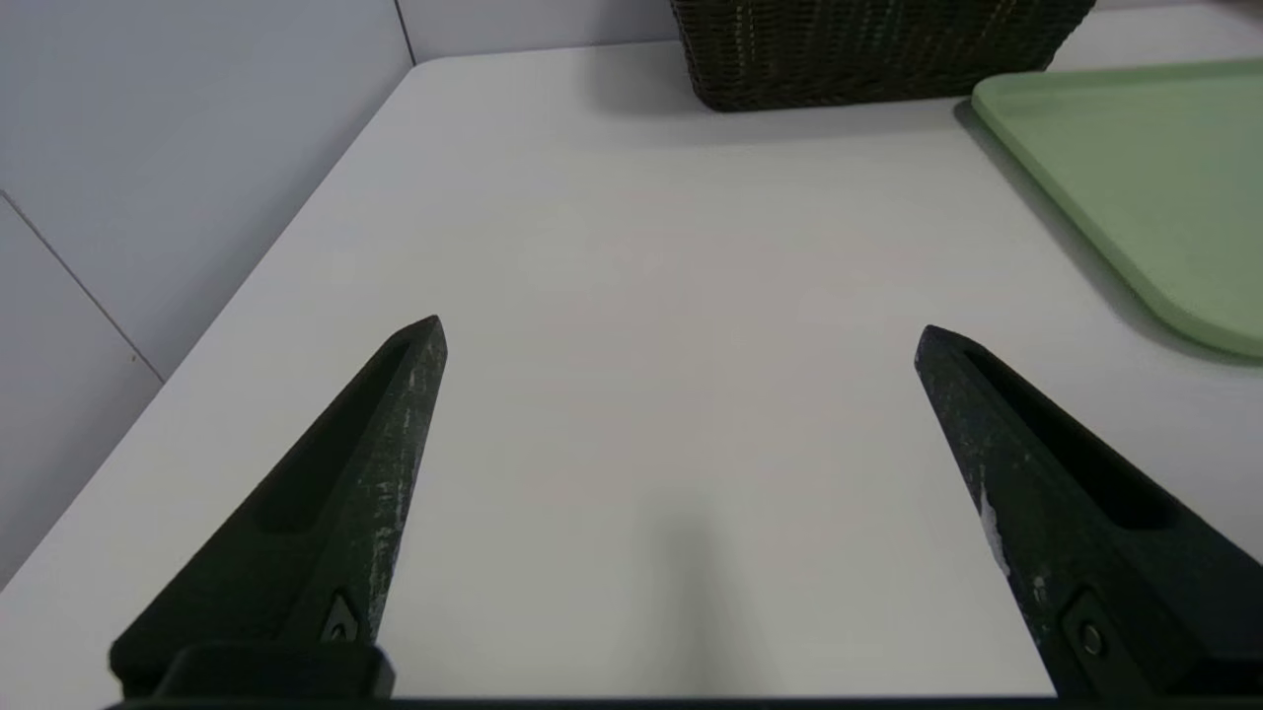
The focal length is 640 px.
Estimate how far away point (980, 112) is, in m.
0.391
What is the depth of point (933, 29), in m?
0.389
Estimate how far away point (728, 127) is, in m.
0.424
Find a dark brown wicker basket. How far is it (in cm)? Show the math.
Position in the image: (782, 52)
Edges: (686, 55), (1052, 55)
Size in pixels = 1052 − 686 = 366 px
Actual size ≈ 23.8 cm
Distance = focal length × actual size / size in pixels = 640 × 23.8 / 366 = 41.6 cm
